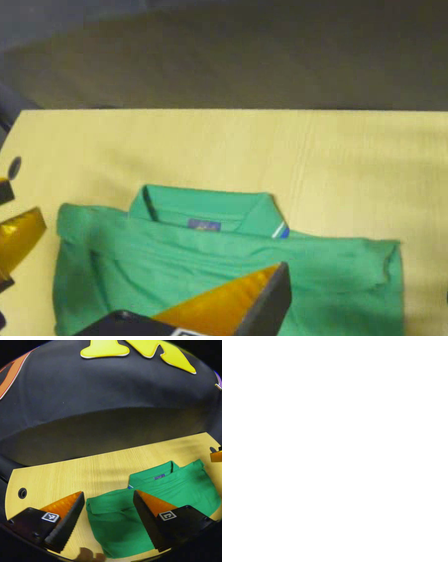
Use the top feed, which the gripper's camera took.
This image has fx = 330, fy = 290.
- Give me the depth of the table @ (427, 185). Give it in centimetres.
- 23.6 centimetres
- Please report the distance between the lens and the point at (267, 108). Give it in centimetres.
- 35.4 centimetres
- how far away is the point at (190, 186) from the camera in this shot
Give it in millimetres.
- 340 millimetres
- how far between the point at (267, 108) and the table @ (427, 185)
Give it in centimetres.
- 19.9 centimetres
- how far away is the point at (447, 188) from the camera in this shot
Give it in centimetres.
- 22.5 centimetres
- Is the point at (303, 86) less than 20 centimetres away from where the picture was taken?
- no
